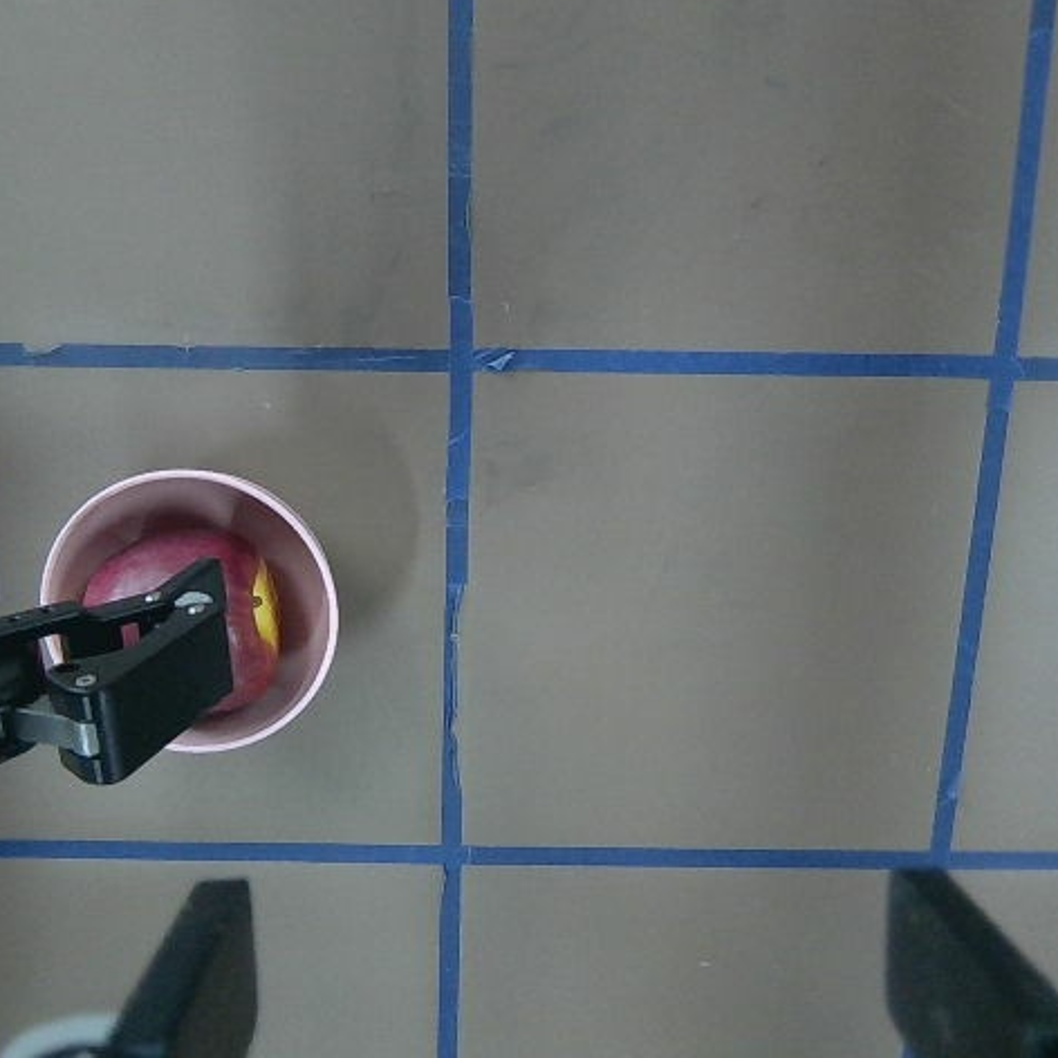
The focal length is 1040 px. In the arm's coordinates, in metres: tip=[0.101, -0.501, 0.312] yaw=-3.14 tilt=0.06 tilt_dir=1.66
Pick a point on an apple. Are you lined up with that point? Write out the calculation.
Apple: pixel (135, 570)
Spot straight below the gripper: (515, 542)
Offset right in the image ≈ -0.152 m
Offset up in the image ≈ 0.002 m
Image right, in the arm's axes = (cos(yaw), sin(yaw)) = (cos(-3.14), sin(-3.14)) = (-1.000, -0.002)
Image up, in the arm's axes = (-sin(yaw), cos(yaw)) = (0.002, -1.000)
Move = offset right × image right + offset up × image up = -0.152 × (-1.000, -0.002) + 0.002 × (0.002, -1.000) = (0.152, -0.002) m
New position = tip + move = (0.101, -0.501) + (0.152, -0.002) = (0.253, -0.503) m
Distance to move = √(0.152² + (-0.002)²) = 0.152 m
Lined up (within 0.02 m)? 0.152 ≥ 0.02, so no
